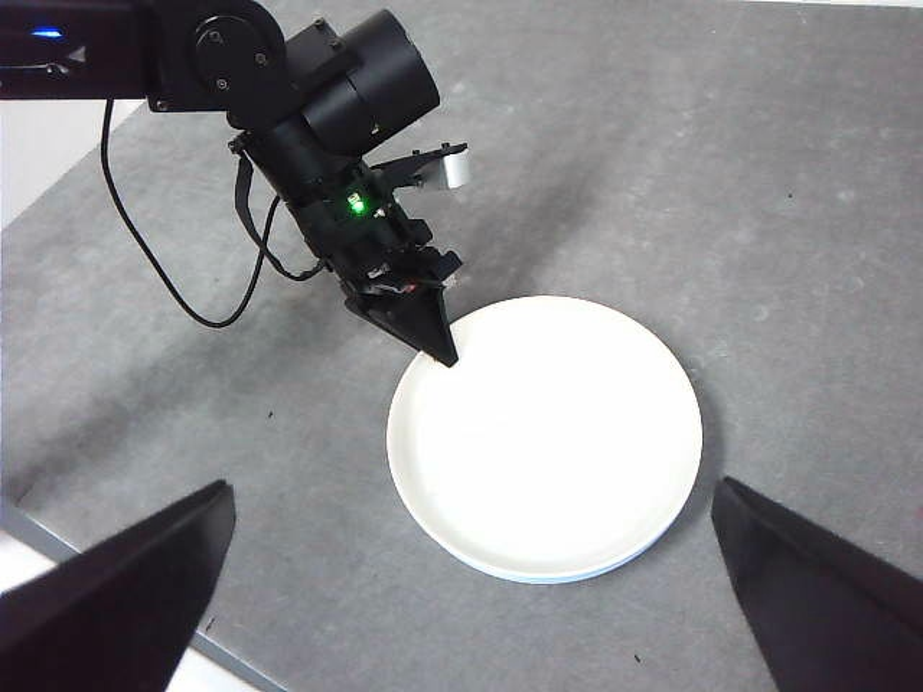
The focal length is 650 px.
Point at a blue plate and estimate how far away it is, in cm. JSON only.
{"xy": [579, 573], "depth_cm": 38.4}
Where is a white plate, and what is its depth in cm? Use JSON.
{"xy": [548, 433], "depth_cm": 45.6}
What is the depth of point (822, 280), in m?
0.482
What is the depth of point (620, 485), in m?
0.425
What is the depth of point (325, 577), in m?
0.436
